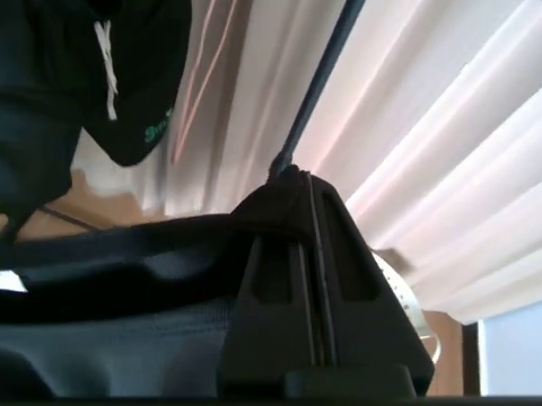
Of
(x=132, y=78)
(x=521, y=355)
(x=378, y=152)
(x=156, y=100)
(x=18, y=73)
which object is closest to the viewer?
(x=18, y=73)

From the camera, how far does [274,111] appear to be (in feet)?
3.196

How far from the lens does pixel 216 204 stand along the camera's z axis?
128.5 cm

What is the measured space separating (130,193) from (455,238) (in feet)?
3.907

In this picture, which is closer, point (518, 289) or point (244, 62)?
point (244, 62)

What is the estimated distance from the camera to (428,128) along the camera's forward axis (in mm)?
845

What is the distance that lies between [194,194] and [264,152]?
38.4 cm

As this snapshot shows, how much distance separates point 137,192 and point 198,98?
23.61 inches

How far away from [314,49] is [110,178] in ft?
3.156

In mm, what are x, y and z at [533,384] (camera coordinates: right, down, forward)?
(822, 568, 1140)

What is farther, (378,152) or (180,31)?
(378,152)

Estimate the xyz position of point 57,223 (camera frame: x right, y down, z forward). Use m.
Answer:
(-0.775, 0.076, 1.334)

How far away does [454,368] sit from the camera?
4.688 feet

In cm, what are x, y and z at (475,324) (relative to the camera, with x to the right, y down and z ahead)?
(82.8, 49.1, 147.7)

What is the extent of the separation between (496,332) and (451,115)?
976 mm

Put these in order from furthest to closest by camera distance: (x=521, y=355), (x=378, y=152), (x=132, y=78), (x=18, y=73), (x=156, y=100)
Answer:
1. (x=521, y=355)
2. (x=378, y=152)
3. (x=156, y=100)
4. (x=132, y=78)
5. (x=18, y=73)

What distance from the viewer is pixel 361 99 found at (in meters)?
0.890

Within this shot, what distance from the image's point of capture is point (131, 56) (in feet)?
2.049

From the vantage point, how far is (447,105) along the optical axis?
2.566 ft

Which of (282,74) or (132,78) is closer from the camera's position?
(132,78)

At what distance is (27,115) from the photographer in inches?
21.29

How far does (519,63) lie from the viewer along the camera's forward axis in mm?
678

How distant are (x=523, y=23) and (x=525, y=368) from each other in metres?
1.098
